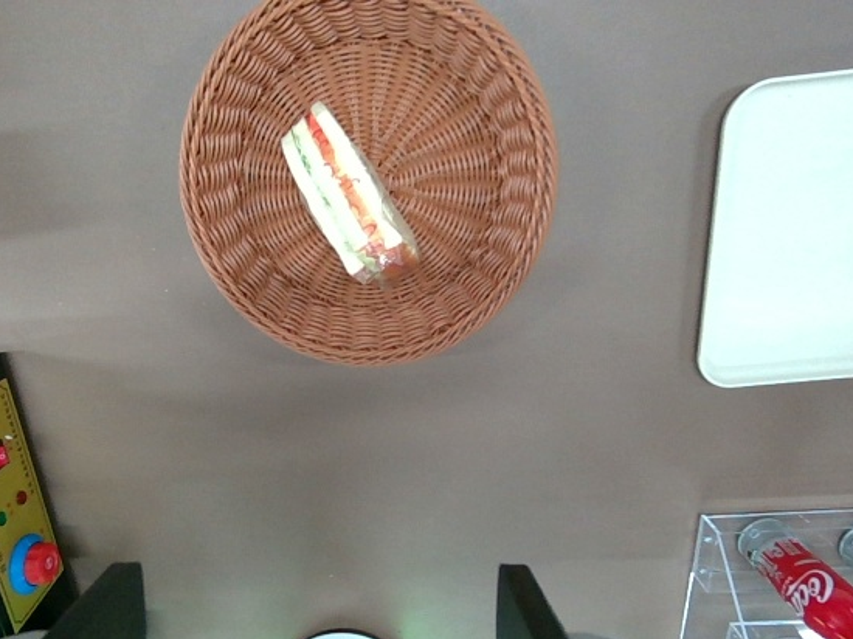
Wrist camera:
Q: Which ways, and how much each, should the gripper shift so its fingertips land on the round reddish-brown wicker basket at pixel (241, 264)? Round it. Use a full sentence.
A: 10 centimetres to the left, 9 centimetres up and 37 centimetres forward to get there.
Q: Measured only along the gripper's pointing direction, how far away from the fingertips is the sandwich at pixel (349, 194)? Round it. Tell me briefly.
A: 29 centimetres or so.
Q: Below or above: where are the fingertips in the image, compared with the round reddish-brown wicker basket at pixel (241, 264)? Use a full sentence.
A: In the image, the fingertips are below the round reddish-brown wicker basket at pixel (241, 264).
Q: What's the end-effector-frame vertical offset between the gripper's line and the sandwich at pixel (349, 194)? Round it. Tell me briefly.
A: Just 14 centimetres up.
